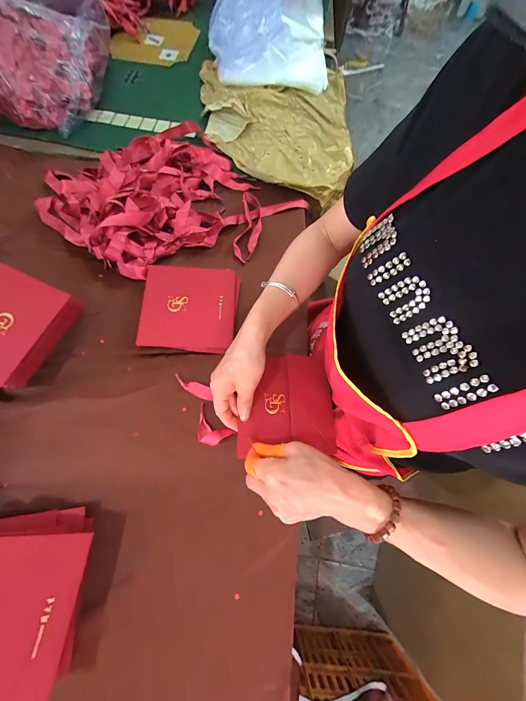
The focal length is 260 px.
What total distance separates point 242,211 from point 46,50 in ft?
1.586

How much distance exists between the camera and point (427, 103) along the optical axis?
202 millimetres

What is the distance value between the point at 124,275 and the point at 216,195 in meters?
0.244

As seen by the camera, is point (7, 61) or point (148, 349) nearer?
point (148, 349)

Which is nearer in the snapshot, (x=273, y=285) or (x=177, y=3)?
(x=273, y=285)

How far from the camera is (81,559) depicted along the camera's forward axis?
26.3 cm

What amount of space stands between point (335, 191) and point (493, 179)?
46.0 centimetres

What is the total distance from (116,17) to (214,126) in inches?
19.61

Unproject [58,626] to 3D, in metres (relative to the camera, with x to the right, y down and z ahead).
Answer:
(-0.192, 0.259, 0.241)

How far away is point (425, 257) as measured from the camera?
0.187m

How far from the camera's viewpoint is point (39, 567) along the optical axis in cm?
24.9

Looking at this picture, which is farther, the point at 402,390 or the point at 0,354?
the point at 0,354

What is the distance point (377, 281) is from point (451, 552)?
0.251 meters

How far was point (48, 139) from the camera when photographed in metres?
0.535

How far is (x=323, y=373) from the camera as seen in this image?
38.7 cm

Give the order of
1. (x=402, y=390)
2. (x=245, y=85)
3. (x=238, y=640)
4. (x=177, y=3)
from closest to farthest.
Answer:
1. (x=402, y=390)
2. (x=238, y=640)
3. (x=245, y=85)
4. (x=177, y=3)

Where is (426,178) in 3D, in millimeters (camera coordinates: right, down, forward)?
(125, -132, 197)

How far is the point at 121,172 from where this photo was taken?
18.36 inches

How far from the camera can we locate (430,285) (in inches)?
7.37

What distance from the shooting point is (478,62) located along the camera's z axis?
0.174 metres

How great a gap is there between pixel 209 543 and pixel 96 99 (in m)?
0.886

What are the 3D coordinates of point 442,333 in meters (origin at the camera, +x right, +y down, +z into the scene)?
(0.128, -0.012, 0.183)

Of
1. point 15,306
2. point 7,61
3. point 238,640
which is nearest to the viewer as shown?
point 238,640
